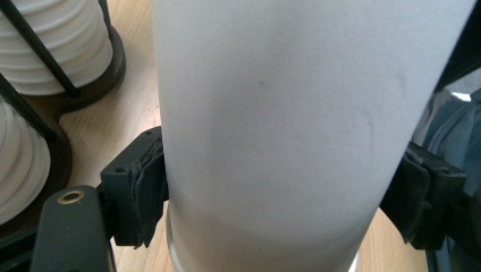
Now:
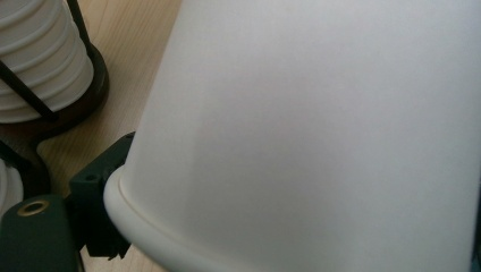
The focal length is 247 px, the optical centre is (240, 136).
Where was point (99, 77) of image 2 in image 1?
[117, 57]
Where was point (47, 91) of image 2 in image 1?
[72, 68]
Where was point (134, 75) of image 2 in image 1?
[149, 58]
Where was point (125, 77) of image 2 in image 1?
[141, 59]
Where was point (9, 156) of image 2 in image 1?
[39, 126]
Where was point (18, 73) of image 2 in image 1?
[51, 50]
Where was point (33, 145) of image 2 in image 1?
[56, 117]
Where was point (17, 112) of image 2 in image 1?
[45, 86]
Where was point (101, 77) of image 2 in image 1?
[119, 57]
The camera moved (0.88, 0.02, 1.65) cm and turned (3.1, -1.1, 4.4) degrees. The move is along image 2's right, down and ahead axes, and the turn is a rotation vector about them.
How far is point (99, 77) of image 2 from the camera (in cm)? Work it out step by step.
Match in image 1: (117, 57)
Lens distortion: small
Corrected for the turn = (117, 57) rotated by (-3.1, 1.1, -4.4) degrees = (120, 81)
Disparity in x = 120 − 99 = 21 px
Pixels from centre = 120 − 240 = -120 px
Depth = (focal length × move right − pixels from centre × move ahead) / disparity = (247 × 0.88 − (-120) × 1.65) / 21 = (217.36 − (-198)) / 21 = 415.36 / 21 = 19.8 cm
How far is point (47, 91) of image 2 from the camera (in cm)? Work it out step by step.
Match in image 1: (72, 68)
Lens distortion: small
Corrected for the turn = (72, 68) rotated by (-3.1, 1.1, -4.4) degrees = (77, 95)
Disparity in x = 77 − 47 = 30 px
Pixels from centre = 77 − 240 = -163 px
Depth = (focal length × move right − pixels from centre × move ahead) / disparity = (247 × 0.88 − (-163) × 1.65) / 30 = (217.36 − (-268.95)) / 30 = 486.31 / 30 = 16.2 cm
